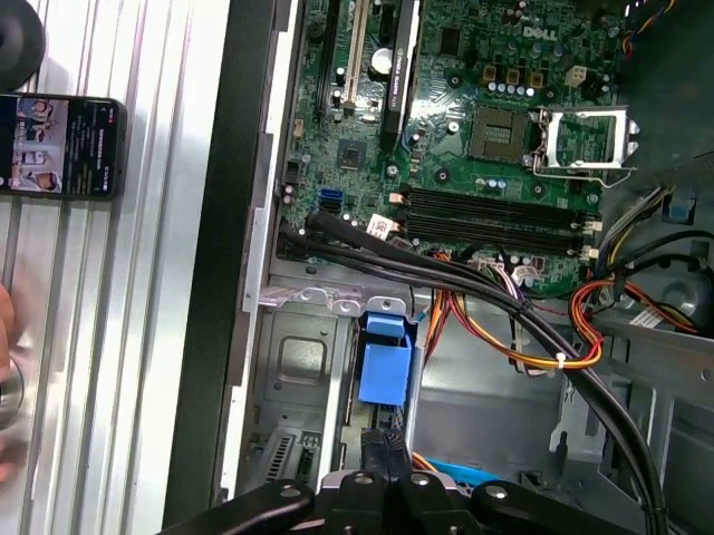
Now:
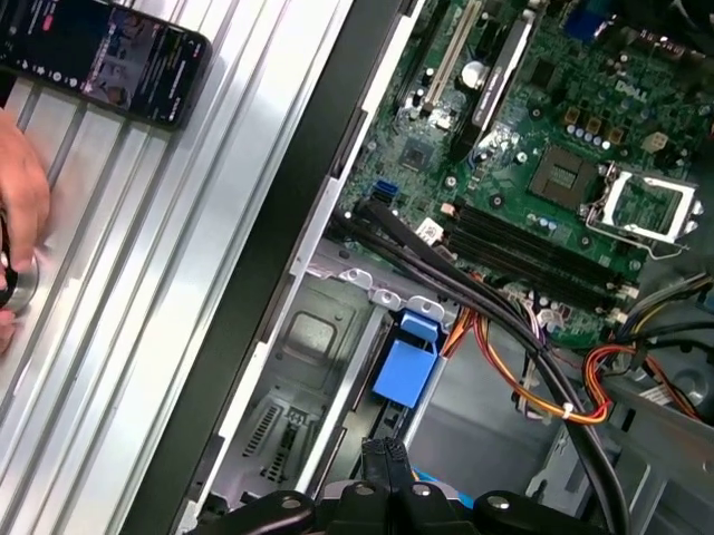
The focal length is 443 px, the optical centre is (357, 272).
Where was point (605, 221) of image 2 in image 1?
[551, 165]
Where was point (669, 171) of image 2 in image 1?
[598, 99]
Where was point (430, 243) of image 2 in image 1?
[383, 238]
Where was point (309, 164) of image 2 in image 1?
[230, 201]
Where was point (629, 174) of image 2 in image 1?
[561, 113]
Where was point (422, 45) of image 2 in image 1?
[325, 47]
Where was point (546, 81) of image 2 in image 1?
[455, 48]
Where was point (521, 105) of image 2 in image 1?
[438, 77]
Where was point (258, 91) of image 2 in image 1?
[183, 134]
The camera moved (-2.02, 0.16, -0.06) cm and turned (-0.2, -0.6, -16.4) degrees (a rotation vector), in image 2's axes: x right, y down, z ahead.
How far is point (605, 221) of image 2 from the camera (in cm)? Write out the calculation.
Match in image 1: (551, 165)
Lens distortion: small
Without the rotation = (551, 165) rotated by (0.2, 0.6, 16.4) degrees = (579, 223)
Disparity in x = 579 - 605 = -26 px
Pixels from centre = 579 - 357 = 222 px
Depth = (focal length × move right - pixels from centre × move ahead) / disparity = (443 × (-2.02) - 222 × (-0.06)) / (-26) = (-894.86 - (-13.32)) / (-26) = -881.54 / (-26) = 33.9 cm
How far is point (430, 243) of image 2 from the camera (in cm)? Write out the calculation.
Match in image 1: (383, 238)
Lens distortion: small
Without the rotation = (383, 238) rotated by (0.2, 0.6, 16.4) degrees = (396, 246)
Disparity in x = 396 - 430 = -34 px
Pixels from centre = 396 - 357 = 39 px
Depth = (focal length × move right - pixels from centre × move ahead) / disparity = (443 × (-2.02) - 39 × (-0.06)) / (-34) = (-894.86 - (-2.34)) / (-34) = -892.52 / (-34) = 26.3 cm
